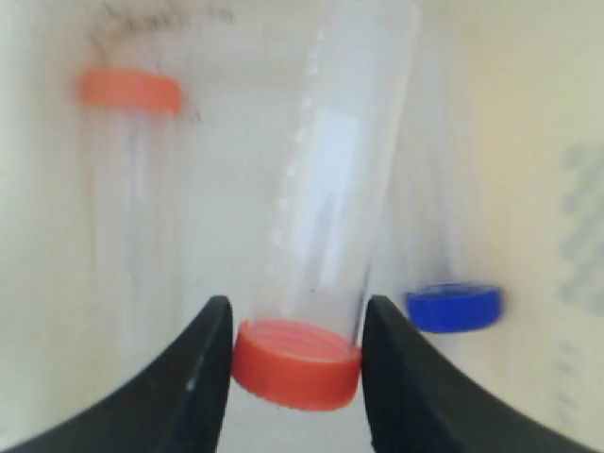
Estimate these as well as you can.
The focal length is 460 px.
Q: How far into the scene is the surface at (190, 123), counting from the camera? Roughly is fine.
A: 0.19m
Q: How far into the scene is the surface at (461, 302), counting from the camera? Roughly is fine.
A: 0.16m
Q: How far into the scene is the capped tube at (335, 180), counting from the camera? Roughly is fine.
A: 0.18m
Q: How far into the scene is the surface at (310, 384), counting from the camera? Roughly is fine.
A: 0.10m
